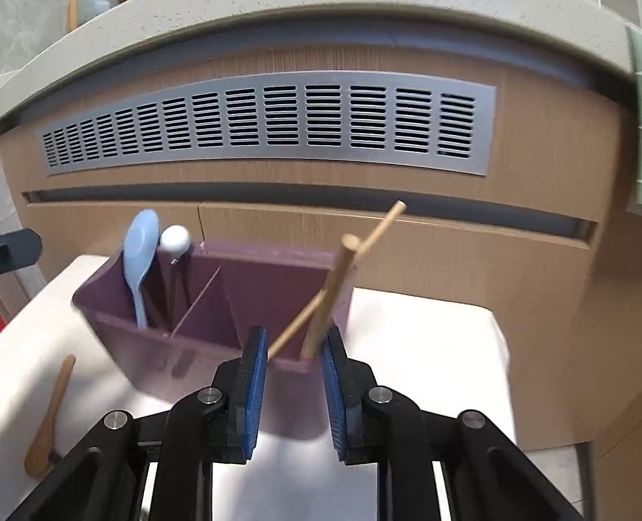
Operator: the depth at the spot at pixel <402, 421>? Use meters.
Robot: About 0.069 meters.
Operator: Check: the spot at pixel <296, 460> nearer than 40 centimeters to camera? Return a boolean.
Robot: True
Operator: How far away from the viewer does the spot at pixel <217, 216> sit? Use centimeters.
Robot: Close to 32.4 centimeters.
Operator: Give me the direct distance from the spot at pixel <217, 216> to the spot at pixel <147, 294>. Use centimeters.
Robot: Around 12.4 centimeters, point to point.
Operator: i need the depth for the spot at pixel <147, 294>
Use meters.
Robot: Somewhere near 0.234 meters.
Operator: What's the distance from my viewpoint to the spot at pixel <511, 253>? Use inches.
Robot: It's roughly 10.7 inches from the lens.
